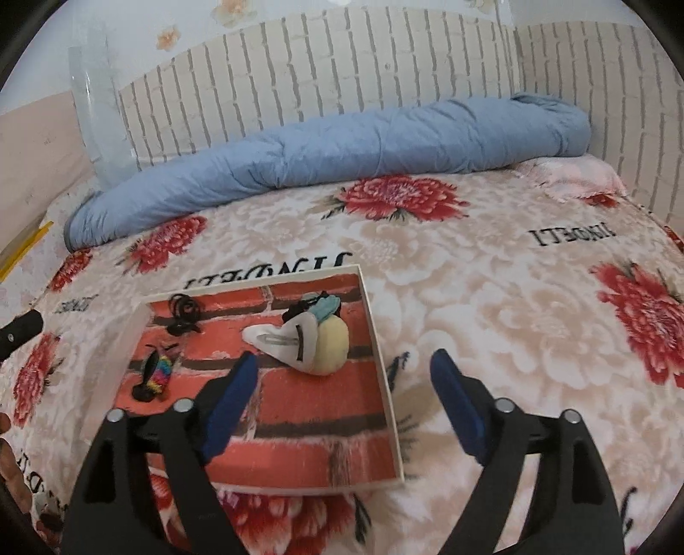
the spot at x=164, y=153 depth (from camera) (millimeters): 894
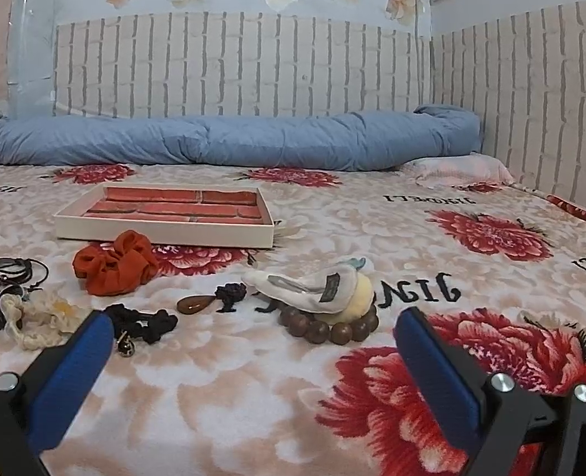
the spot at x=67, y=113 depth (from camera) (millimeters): 1265
